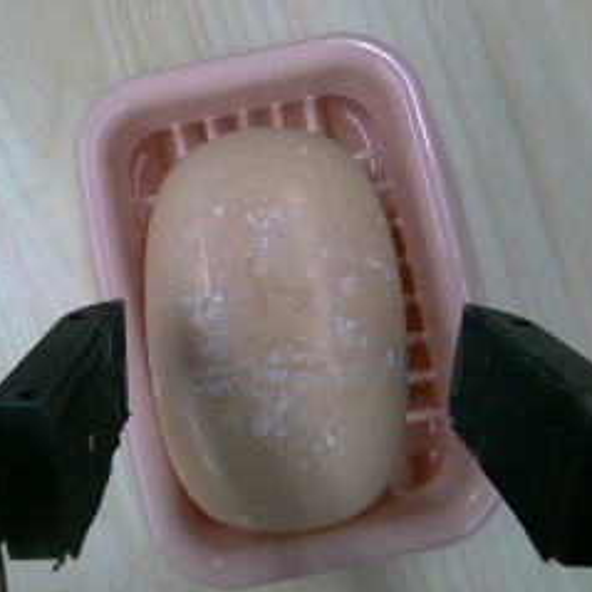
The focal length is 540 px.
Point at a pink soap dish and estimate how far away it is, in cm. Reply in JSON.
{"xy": [330, 85], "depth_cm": 13.2}
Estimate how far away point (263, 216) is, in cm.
11.5
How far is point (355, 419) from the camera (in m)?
0.113
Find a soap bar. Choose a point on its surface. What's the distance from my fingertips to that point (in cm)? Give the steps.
Where the fingertips would meet: at (279, 328), depth ~ 11.2 cm
Soap bar: at (276, 323), depth ~ 11.4 cm
Forward = object depth - fingertip depth = 11.4 - 11.2 = 0.2 cm
Right of the fingertips ~ -0.1 cm
Down from the fingertips ~ -0.1 cm
Distance = sqrt(forward**2 + right**2 + down**2) = sqrt(0.2**2 + (-0.1)**2 + (-0.1)**2) = 0.2 cm
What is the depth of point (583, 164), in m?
0.159
